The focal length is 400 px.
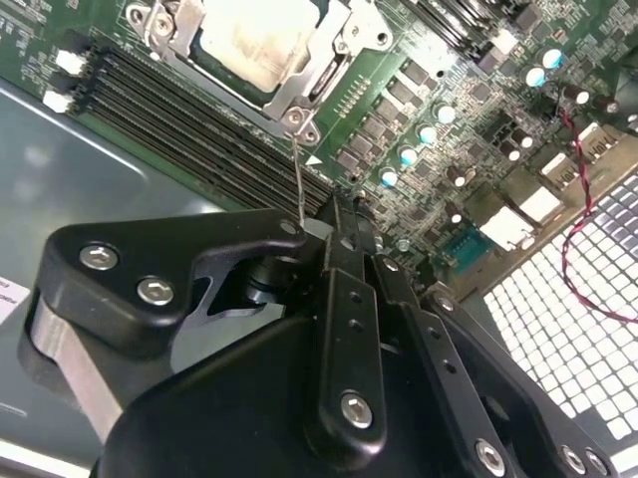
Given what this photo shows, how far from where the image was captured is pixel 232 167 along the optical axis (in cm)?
20.9

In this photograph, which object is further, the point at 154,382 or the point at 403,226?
the point at 403,226

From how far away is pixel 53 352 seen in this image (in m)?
0.072

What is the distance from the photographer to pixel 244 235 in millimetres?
98

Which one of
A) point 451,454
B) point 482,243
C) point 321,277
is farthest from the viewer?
point 482,243

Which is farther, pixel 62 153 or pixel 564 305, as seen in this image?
pixel 62 153

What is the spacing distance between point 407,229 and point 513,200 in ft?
0.192

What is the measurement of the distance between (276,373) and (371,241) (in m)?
0.076

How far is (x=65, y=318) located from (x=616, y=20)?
0.229 m

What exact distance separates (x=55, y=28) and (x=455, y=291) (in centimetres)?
23.7

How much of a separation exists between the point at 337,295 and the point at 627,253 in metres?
0.133

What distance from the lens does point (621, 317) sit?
0.141 metres

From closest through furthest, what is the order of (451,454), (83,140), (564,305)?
(451,454), (564,305), (83,140)

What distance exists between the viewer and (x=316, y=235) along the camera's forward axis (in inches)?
4.98

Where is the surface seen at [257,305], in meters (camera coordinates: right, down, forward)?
(-0.016, 0.019, 0.108)

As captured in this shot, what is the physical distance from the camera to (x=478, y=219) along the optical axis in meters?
0.199

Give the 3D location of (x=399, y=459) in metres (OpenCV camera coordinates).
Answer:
(0.013, 0.037, 0.064)

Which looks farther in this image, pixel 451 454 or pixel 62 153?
pixel 62 153

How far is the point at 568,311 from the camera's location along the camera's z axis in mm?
162

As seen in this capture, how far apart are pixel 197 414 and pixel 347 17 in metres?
0.165

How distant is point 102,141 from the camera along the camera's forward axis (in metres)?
0.200

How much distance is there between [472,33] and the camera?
0.170 m

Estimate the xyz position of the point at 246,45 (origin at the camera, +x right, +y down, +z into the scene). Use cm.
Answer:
(-3.1, -8.4, 17.1)
